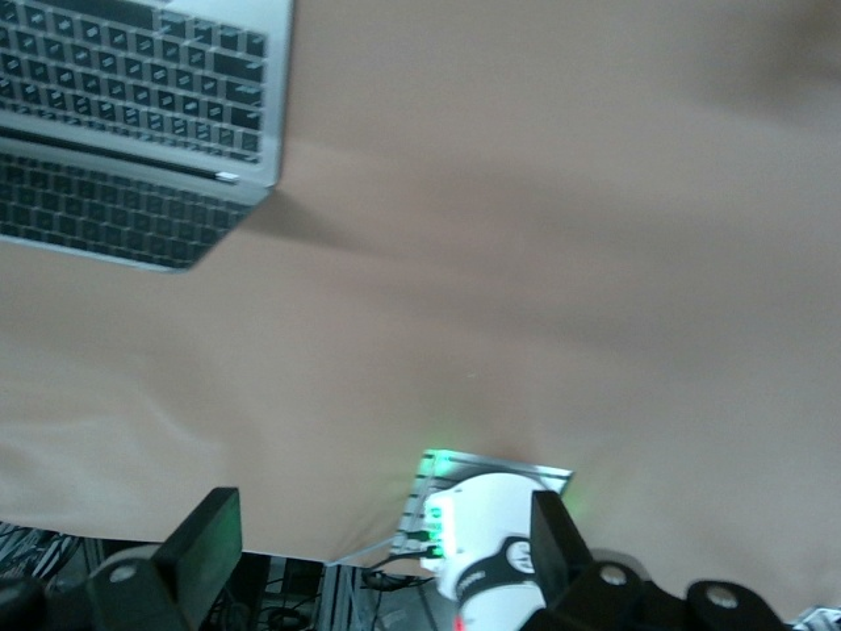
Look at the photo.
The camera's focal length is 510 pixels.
How far away is the laptop from the hand's fingertips, in metres? No need to be exact. Answer in JSON.

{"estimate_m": 0.40}

